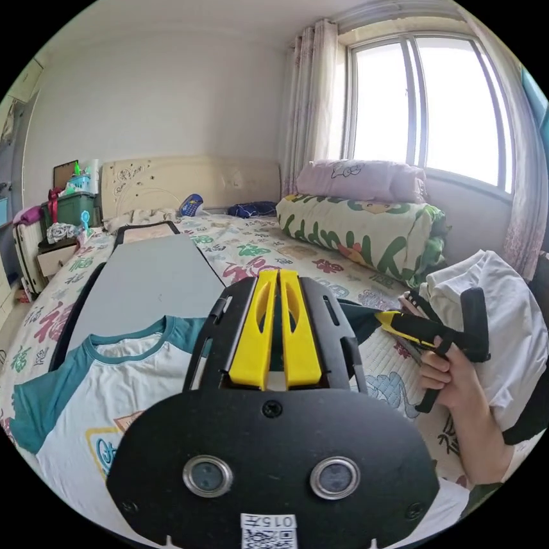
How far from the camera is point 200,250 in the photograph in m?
0.93

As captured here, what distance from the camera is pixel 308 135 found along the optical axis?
1.54 meters

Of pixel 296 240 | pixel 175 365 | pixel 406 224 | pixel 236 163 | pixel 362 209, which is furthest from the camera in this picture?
pixel 236 163

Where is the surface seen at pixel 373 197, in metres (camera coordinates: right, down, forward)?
(0.520, -0.402, 0.804)

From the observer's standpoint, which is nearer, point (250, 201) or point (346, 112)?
point (346, 112)

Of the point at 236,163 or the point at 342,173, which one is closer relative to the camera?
the point at 342,173

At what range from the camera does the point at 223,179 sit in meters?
1.98

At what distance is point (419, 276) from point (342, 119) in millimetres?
1900

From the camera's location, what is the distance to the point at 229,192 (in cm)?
207.6

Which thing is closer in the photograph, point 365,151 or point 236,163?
point 365,151

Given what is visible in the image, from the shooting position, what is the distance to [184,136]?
1.54 meters

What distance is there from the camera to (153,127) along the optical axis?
1304 mm

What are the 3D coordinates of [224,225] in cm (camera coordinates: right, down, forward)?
(-42.9, -41.4, 145.7)

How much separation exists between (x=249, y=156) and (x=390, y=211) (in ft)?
6.66

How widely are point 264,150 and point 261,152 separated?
0.207ft

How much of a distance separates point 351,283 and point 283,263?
31.7 centimetres

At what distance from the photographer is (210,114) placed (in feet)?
5.06

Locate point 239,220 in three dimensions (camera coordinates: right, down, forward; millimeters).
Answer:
(-335, -507, 1644)

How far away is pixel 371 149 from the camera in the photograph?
4.711ft

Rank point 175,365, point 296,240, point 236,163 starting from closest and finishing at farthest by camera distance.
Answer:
point 175,365 < point 296,240 < point 236,163

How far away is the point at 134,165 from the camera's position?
1.38 meters

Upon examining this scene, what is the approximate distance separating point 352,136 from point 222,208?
5.761 feet

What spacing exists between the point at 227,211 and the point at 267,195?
660 mm
